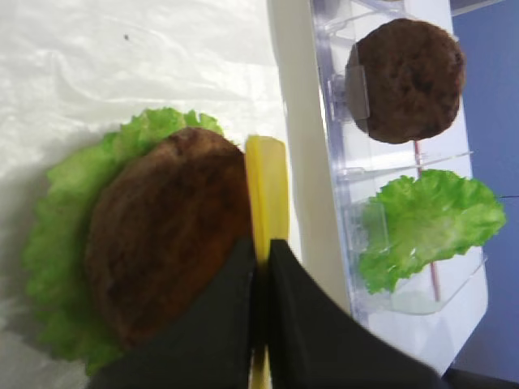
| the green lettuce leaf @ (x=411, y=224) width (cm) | 10 |
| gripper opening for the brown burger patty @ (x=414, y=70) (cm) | 7 |
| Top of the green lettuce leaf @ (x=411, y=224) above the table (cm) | 9 |
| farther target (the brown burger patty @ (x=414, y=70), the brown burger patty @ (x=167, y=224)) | brown burger patty @ (x=414, y=70) |
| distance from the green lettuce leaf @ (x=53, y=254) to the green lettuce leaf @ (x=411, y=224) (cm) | 25 |
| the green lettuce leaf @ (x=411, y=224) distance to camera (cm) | 30 |
